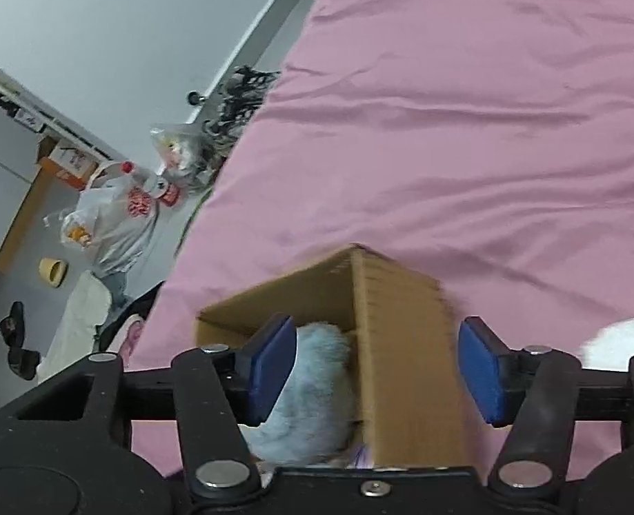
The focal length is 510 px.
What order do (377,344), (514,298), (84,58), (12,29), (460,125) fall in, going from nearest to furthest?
(377,344) → (514,298) → (460,125) → (12,29) → (84,58)

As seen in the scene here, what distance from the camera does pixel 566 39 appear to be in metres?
0.35

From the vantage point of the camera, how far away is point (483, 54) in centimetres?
39.4

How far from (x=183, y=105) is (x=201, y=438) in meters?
1.52

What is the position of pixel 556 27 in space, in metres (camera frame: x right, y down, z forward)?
(0.193, -0.186, 0.357)

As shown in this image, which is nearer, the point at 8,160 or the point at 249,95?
the point at 249,95

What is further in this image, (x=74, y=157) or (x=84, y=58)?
(x=74, y=157)

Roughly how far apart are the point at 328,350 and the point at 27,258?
2.28m

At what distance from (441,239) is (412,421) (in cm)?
14.7

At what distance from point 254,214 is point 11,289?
2196 millimetres

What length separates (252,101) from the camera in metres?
1.32

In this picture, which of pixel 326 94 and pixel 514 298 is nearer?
pixel 514 298

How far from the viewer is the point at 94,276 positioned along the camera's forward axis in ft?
5.33

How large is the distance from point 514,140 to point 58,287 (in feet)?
6.13

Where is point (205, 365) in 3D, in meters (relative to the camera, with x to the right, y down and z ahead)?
(-0.021, 0.021, 0.095)

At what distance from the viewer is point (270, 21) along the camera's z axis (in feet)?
5.03

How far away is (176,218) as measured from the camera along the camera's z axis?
1.45 m

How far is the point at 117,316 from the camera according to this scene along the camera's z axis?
1436 mm

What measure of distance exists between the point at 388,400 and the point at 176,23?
141.7 cm

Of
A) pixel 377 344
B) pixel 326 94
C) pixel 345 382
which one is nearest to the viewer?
pixel 377 344

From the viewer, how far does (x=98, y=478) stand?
0.187 feet

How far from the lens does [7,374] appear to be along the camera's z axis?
6.181 ft

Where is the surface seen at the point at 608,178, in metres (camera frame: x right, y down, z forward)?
(0.185, -0.047, 0.287)
